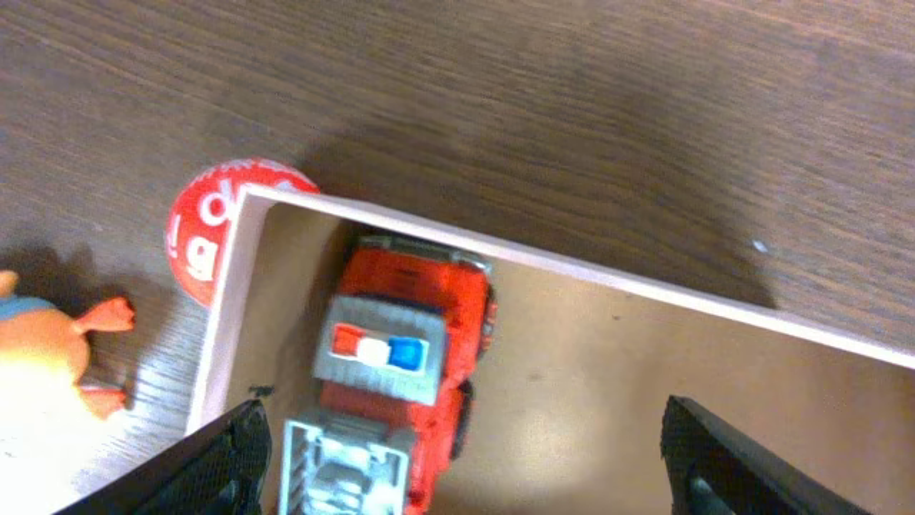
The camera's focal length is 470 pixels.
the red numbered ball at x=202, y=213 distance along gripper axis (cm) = 9
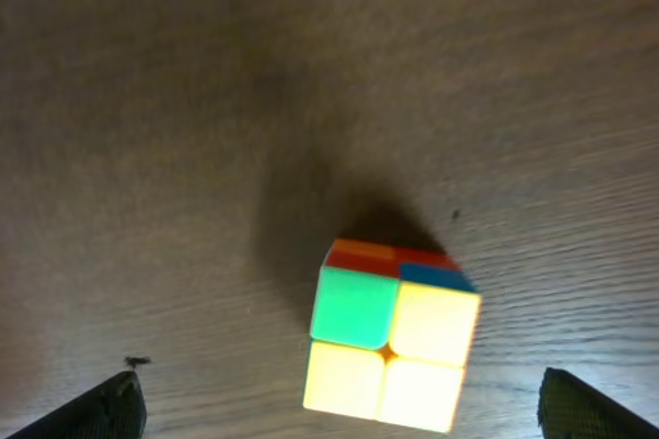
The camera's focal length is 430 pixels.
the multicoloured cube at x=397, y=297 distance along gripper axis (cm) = 4
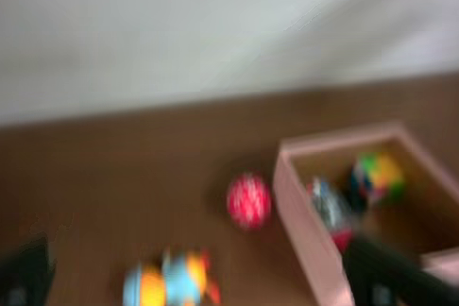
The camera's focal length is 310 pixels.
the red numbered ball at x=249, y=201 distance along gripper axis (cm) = 28
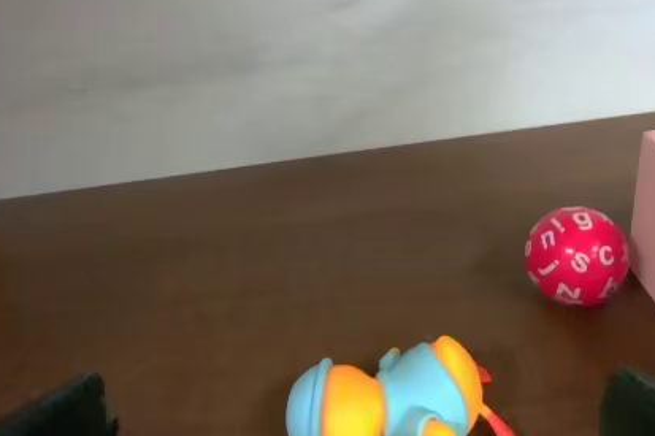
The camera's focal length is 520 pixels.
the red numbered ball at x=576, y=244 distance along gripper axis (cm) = 21
